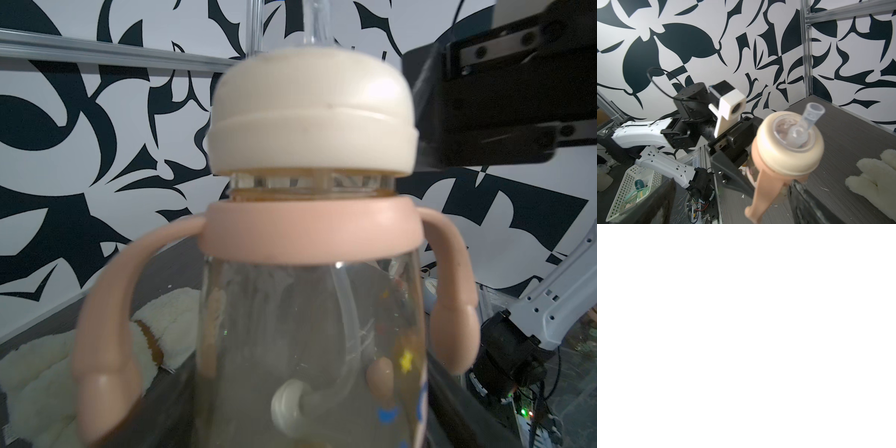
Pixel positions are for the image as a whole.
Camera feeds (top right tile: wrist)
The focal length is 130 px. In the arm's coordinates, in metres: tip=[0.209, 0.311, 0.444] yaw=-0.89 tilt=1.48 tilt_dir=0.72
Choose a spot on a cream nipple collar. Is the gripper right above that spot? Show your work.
Cream nipple collar: pixel (789, 143)
Spot straight below the gripper: (752, 211)
Gap right in the image ≈ 0.048 m
Gap up in the image ≈ 0.023 m
Image right, in the arm's axes = (cos(yaw), sin(yaw)) = (cos(-0.89), sin(-0.89)) = (0.629, -0.777)
Image up, in the arm's axes = (-sin(yaw), cos(yaw)) = (0.777, 0.629)
Move = gap right * image right + gap up * image up = 0.048 * (0.629, -0.777) + 0.023 * (0.777, 0.629) = (0.048, -0.023) m
Target = tip + move = (0.209, 0.311) + (0.048, -0.023) = (0.257, 0.288) m
Distance to move = sqrt(0.048^2 + (-0.023)^2) = 0.053 m
Lined up (within 0.02 m)? 0.053 >= 0.02, so no
